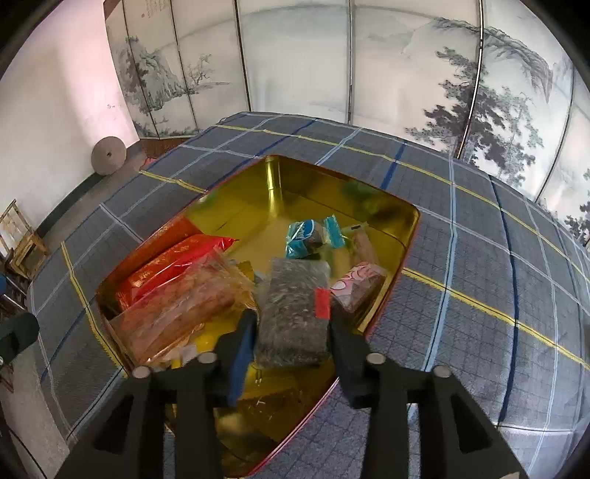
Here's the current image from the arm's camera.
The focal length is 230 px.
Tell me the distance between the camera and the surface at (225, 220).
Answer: 23.6 cm
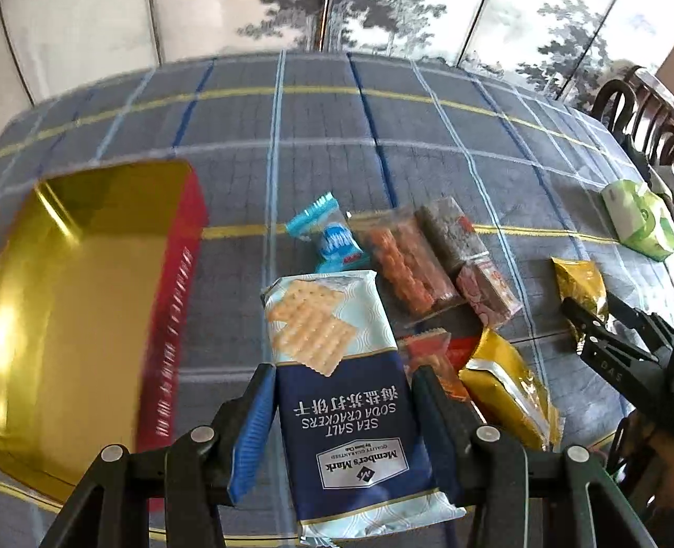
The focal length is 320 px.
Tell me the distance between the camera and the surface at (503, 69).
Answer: 89.8 cm
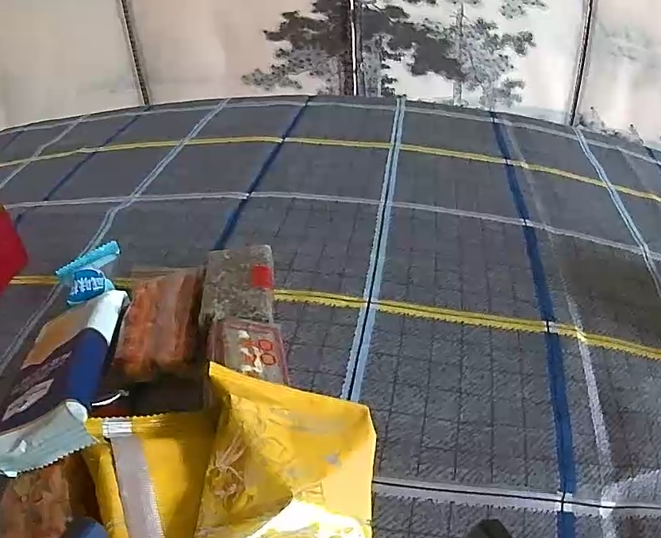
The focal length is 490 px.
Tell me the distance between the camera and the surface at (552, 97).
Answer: 96.8 cm
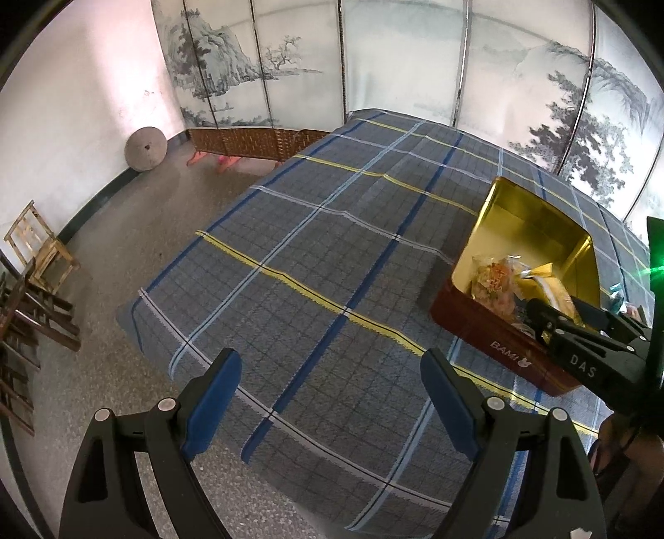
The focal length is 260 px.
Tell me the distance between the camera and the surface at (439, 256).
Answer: 25.9 cm
